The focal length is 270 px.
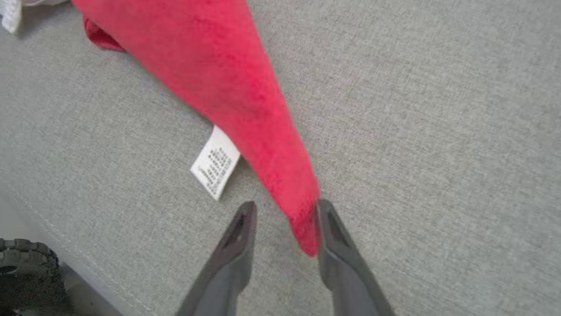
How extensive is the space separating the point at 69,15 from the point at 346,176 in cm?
23.8

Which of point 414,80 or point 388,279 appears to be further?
point 414,80

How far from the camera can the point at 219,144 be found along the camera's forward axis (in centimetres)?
13.0

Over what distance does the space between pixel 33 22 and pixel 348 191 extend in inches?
10.74

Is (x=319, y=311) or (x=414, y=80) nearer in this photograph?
(x=319, y=311)

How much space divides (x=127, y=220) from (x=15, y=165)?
96mm

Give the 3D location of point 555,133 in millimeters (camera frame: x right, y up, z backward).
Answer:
(121, 11, -115)

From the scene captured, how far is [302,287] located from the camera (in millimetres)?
117

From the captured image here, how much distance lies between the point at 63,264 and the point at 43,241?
19 mm

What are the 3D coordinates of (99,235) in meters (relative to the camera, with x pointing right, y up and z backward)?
(-0.094, -0.040, -0.139)

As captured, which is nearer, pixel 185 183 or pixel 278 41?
pixel 185 183

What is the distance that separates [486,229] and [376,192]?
0.046 metres

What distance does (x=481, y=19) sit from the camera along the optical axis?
14.7 centimetres

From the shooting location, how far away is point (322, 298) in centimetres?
11.4

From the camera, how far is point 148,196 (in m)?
0.139

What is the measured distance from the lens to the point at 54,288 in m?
0.136

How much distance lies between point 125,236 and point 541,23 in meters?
0.249

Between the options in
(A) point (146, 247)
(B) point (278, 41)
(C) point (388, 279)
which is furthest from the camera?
(B) point (278, 41)

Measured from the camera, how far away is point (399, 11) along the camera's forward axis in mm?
157

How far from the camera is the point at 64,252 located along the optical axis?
0.466 feet

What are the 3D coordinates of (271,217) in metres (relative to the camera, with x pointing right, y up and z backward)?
(-0.004, -0.028, -0.128)

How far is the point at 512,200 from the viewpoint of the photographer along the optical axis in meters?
0.111

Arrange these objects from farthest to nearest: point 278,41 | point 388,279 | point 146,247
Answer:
point 278,41
point 146,247
point 388,279
